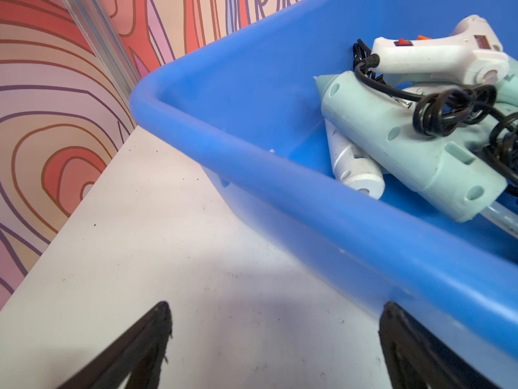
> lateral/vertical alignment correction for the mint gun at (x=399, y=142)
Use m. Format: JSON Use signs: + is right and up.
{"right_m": 0.088, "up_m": 0.048}
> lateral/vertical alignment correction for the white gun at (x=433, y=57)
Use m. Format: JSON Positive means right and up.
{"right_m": 0.140, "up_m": 0.100}
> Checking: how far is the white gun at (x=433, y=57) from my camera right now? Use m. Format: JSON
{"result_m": 0.190}
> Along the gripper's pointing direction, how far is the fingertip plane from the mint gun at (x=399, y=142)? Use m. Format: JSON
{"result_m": 0.089}
